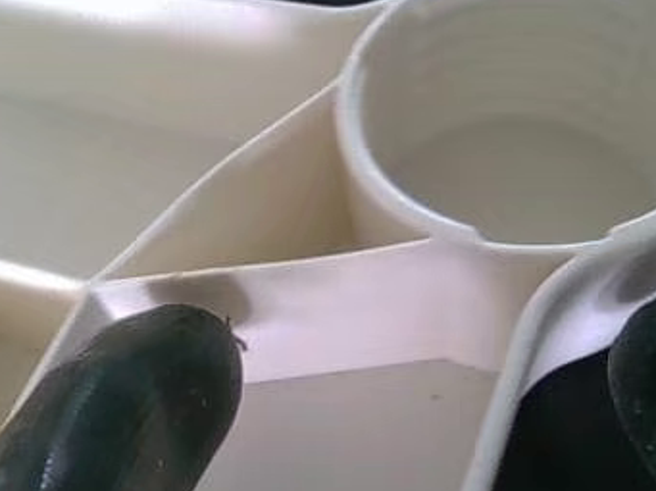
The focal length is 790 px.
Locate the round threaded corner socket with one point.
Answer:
(545, 129)

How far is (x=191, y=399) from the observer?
3.34 inches

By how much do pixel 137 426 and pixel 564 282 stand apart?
5.7 cm

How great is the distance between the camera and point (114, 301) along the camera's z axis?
4.37 inches

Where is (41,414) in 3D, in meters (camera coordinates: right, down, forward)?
(-0.025, 0.015, 0.066)

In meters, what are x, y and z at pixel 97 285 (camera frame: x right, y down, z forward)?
(-0.033, 0.006, 0.113)

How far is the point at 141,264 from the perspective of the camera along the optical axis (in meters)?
0.121

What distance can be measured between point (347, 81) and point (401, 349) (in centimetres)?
4.2

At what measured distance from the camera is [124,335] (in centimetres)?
8.1

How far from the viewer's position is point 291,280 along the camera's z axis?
11.2 cm

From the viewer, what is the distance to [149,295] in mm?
110

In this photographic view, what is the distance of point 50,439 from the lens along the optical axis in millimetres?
63

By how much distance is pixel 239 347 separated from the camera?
0.349 feet
